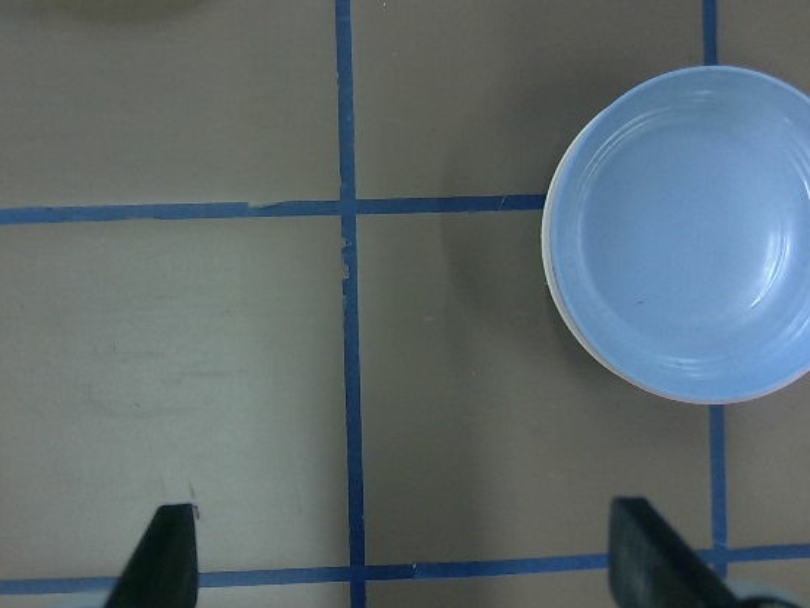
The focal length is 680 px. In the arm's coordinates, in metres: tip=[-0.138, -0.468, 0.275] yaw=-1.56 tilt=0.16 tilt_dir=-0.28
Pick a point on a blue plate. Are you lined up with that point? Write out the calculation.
Blue plate: at (684, 233)
Spot straight below the gripper: (348, 378)
Error right in the picture ≈ 0.221 m
Error up in the picture ≈ 0.091 m
Picture right, in the arm's axes = (cos(yaw), sin(yaw)) = (cos(-1.56), sin(-1.56)) = (0.011, -1.000)
Picture up, in the arm's axes = (-sin(yaw), cos(yaw)) = (1.000, 0.011)
Move = error right · picture right + error up · picture up = 0.221 · (0.011, -1.000) + 0.091 · (1.000, 0.011) = (0.093, -0.220) m
Goal = tip + move = (-0.138, -0.468) + (0.093, -0.220) = (-0.045, -0.688) m
Distance to move = √(0.093² + (-0.220)²) = 0.239 m
Lined up (within 0.02 m)? 0.239 ≥ 0.02, so no
